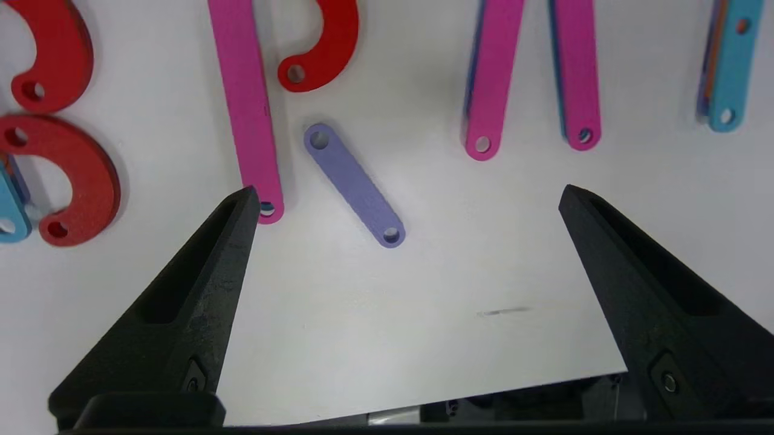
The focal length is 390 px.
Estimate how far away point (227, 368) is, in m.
0.261
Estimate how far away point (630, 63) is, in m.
0.228
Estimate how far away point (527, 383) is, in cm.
30.0
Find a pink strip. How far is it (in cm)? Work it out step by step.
Pixel: (237, 46)
Edges: (229, 113), (269, 106)
Apparent span = √((269 - 229)² + (113 - 106)²) = 41 px
True span ≈ 2.1 cm
Depth = focal length × true span / apparent span = 390 × 2.1 / 41 = 20.0 cm
